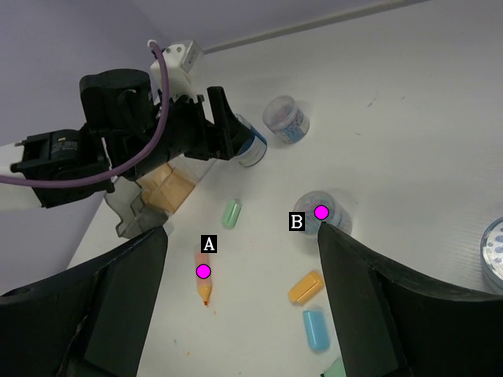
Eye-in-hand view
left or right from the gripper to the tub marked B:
Right
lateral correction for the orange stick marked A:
Left
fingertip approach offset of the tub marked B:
5.4 in
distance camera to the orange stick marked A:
19.3 in
